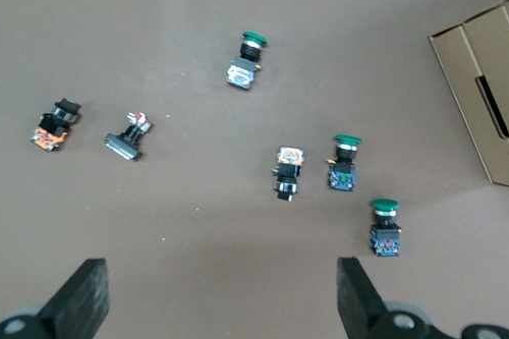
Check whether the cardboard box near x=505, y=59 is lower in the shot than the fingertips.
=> No.
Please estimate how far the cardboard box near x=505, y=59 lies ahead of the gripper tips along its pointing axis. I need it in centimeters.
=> 30.0 centimeters ahead.
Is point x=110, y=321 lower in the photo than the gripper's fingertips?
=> Yes.
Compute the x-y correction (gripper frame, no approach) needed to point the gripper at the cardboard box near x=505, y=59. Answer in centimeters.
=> It's 31.1 centimeters to the right and 10.7 centimeters up.
